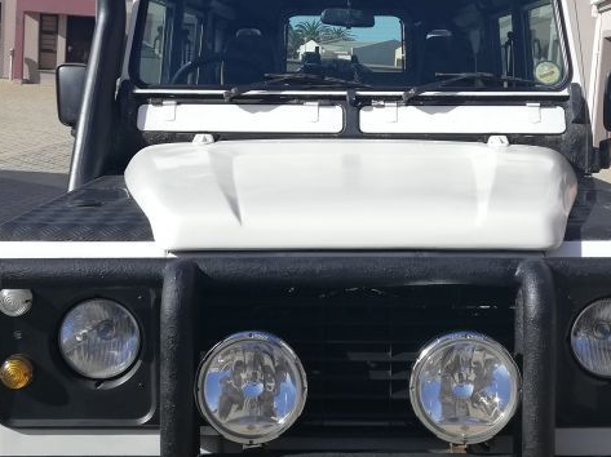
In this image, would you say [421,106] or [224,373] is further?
[421,106]

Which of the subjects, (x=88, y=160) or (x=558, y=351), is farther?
(x=88, y=160)

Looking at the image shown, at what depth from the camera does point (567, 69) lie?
151 inches

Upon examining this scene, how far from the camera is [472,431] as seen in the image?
7.95 ft

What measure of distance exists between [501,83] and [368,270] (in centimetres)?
156

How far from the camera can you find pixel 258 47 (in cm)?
398

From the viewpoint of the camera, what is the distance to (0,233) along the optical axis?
2621mm

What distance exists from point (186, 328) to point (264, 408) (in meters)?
0.26

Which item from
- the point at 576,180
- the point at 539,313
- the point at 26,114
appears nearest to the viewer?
the point at 539,313

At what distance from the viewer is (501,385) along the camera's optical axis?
7.93ft

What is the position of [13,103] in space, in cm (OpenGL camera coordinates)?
(-708, 303, -2532)

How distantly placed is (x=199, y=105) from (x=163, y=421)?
5.21 ft

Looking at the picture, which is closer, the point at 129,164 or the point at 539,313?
the point at 539,313

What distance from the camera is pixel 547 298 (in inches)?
93.6

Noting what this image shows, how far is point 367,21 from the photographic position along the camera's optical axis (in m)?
3.95

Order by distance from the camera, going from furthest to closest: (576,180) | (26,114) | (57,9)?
(57,9) > (26,114) > (576,180)

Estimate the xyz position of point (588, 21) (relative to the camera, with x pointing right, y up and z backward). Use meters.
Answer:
(5.41, 3.96, -19.52)

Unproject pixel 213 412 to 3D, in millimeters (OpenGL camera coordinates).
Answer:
(-210, -423, -2428)

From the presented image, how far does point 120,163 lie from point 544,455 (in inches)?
78.2

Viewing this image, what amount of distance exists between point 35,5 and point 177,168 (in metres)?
29.9

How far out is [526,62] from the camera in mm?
3950

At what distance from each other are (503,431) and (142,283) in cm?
93

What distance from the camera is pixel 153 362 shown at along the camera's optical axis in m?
2.52
